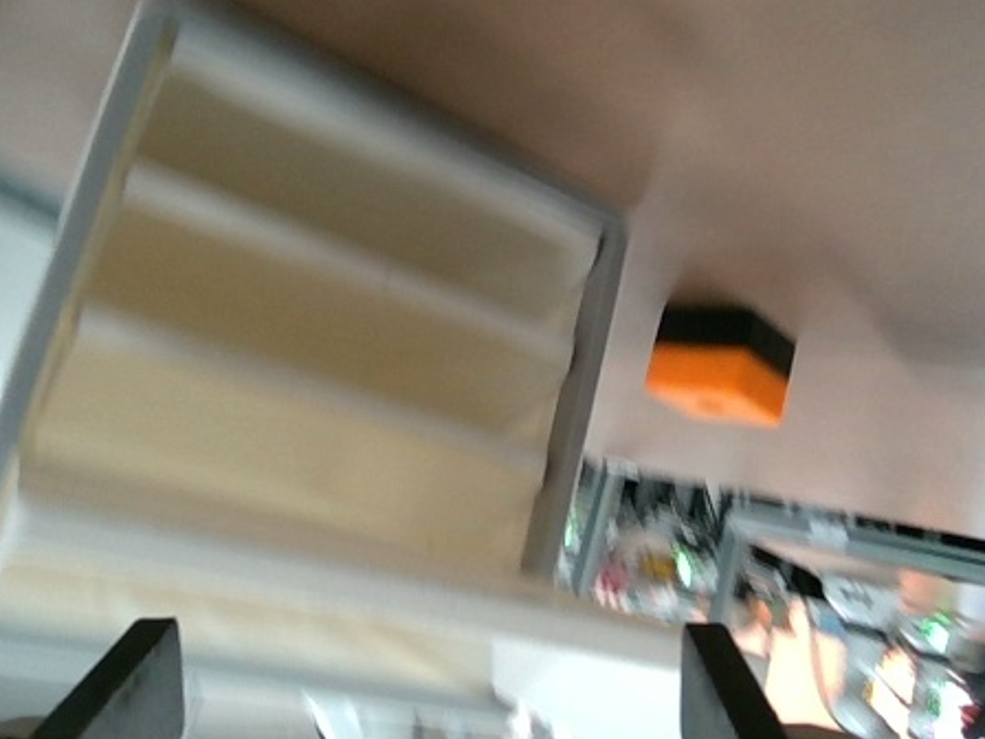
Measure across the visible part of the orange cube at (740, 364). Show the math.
Real span ≈ 9.8 cm
Endpoints: (654, 351), (789, 372)
Span in pixels = √((789 - 654)² + (372 - 351)²) = 137 px
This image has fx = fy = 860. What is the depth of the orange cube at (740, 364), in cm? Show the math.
Distance from the camera = focal length · real span / span in pixels = 860 · 9.8 / 137 = 61.5 cm
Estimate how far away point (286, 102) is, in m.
0.418
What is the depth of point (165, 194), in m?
0.388
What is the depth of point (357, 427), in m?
0.434
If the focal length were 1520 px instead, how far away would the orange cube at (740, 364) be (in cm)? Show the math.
Distance from the camera = focal length · real span / span in pixels = 1520 · 9.8 / 137 = 108.7 cm
